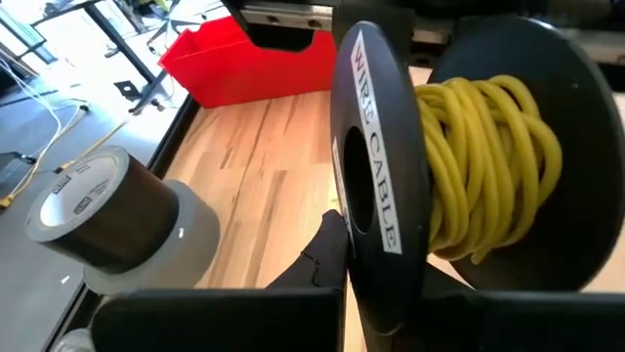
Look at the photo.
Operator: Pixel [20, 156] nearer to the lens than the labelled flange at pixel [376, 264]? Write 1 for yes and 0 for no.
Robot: 0
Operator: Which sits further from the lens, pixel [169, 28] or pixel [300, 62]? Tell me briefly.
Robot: Pixel [169, 28].
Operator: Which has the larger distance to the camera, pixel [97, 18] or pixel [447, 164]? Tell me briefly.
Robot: Probably pixel [97, 18].
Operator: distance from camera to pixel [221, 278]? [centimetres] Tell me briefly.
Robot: Roughly 32.9 cm.
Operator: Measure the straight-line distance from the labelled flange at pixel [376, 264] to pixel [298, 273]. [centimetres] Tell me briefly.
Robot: Best guess: 1.7 cm.
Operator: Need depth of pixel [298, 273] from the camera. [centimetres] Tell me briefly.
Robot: It's about 6.6 cm away.
